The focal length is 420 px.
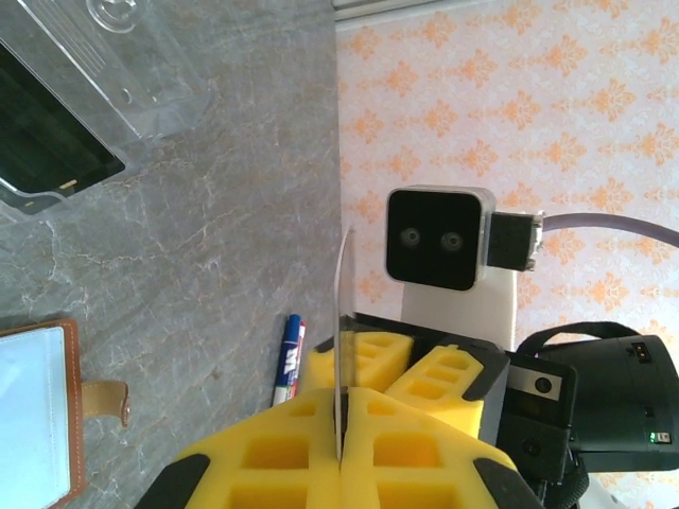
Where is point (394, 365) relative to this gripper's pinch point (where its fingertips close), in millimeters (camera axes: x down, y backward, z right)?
(3, -50, 19)

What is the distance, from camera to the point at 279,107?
0.489m

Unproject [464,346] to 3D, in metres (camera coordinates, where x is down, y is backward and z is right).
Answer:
(0.034, -0.156, 0.049)

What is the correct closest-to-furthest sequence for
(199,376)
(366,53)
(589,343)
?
(589,343), (199,376), (366,53)

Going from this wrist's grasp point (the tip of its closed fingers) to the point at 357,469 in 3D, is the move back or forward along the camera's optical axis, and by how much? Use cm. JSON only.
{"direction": "back", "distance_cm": 3.4}

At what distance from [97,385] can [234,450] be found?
236 millimetres

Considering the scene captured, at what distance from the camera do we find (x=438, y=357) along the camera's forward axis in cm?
14.4

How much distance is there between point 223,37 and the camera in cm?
38.4

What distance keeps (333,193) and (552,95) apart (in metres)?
0.364

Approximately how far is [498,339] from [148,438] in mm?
257

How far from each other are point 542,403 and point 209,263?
0.285 meters

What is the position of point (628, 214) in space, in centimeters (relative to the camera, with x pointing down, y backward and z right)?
(-5.9, -60.2, 42.9)

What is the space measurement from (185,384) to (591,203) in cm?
60.8

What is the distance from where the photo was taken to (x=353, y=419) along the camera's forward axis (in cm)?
7.5

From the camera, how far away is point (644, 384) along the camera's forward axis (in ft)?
0.641

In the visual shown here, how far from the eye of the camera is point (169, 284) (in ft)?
1.050

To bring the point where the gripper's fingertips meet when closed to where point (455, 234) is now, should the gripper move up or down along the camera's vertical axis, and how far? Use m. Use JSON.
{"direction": "up", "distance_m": 0.043}

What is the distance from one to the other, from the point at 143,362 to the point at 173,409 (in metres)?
0.054

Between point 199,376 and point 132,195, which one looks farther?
point 199,376

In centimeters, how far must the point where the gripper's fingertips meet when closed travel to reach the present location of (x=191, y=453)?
3.8

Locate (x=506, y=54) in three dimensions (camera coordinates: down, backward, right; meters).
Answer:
(-0.314, -0.647, 0.269)

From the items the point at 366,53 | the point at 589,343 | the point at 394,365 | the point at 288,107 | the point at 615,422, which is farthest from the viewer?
the point at 366,53

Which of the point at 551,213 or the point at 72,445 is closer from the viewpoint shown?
the point at 72,445

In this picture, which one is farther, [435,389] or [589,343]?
[589,343]

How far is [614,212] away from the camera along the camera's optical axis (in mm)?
609

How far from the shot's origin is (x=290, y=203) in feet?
1.696

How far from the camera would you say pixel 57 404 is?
227 millimetres
